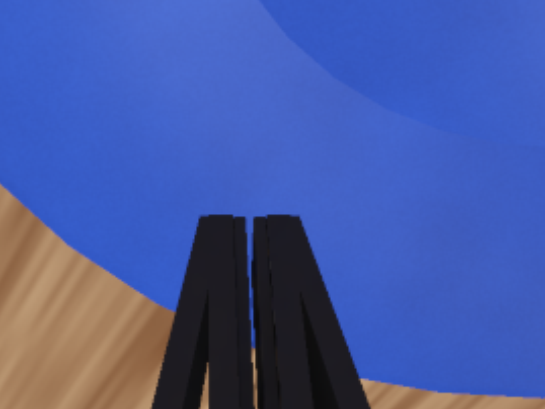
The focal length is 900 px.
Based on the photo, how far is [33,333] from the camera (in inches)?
8.39

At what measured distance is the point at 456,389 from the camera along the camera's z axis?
196mm

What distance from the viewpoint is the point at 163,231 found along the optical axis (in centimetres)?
16.9

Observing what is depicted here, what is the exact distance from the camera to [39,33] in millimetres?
143

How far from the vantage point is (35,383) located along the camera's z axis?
0.225 meters

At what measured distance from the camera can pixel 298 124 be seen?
16.7 cm

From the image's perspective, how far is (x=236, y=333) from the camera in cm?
9.1

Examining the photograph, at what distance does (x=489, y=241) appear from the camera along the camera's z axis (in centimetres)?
18.5
